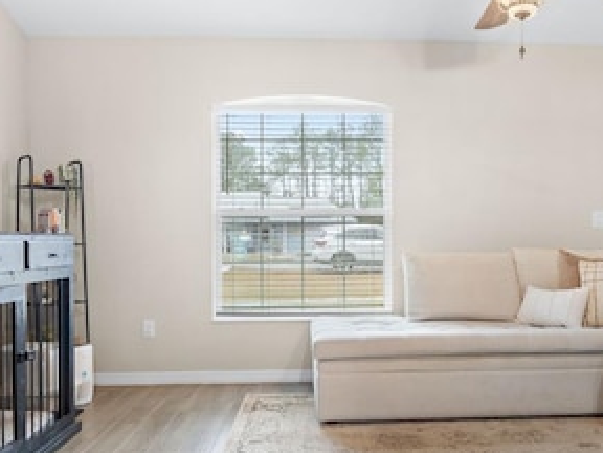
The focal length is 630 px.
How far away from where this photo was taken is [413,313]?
4182mm

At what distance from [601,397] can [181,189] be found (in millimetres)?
3150

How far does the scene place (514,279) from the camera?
166 inches

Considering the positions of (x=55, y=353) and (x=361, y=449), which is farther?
(x=55, y=353)

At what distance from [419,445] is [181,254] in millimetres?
2364

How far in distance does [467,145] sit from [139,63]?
2456 millimetres

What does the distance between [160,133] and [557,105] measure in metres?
2.95

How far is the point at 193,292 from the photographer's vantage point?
15.3 feet

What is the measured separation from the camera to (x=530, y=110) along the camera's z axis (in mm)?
4679

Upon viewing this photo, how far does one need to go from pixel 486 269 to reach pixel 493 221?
577mm

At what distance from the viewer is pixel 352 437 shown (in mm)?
3238

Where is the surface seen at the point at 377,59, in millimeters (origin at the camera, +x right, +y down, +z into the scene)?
(582, -1210, 4719)

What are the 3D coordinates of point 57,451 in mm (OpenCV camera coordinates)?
(-1190, 1121, 3183)

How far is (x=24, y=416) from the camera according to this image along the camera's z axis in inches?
116

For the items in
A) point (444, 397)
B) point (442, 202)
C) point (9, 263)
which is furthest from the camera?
point (442, 202)

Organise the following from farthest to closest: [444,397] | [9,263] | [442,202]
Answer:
[442,202]
[444,397]
[9,263]

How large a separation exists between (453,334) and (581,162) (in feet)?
6.68

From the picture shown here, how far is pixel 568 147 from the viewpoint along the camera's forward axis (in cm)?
466

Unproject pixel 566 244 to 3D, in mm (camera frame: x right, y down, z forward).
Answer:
(2023, 140, 4624)

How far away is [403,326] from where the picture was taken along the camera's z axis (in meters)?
3.89

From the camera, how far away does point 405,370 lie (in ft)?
11.4

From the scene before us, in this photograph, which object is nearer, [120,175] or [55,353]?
[55,353]
